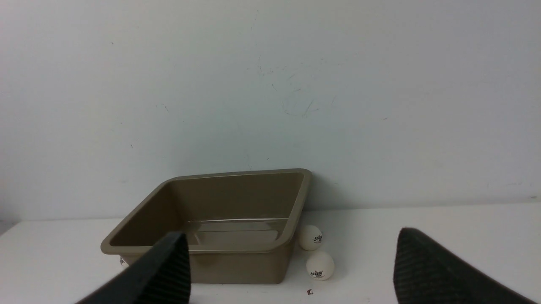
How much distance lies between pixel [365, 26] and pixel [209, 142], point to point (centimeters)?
Around 34.9 cm.
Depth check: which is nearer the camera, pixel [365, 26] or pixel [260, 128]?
Pixel [365, 26].
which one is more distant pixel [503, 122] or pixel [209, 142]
Pixel [209, 142].
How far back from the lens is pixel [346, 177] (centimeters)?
Around 70.1 cm.
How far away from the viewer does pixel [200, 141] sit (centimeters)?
Around 73.8 cm.
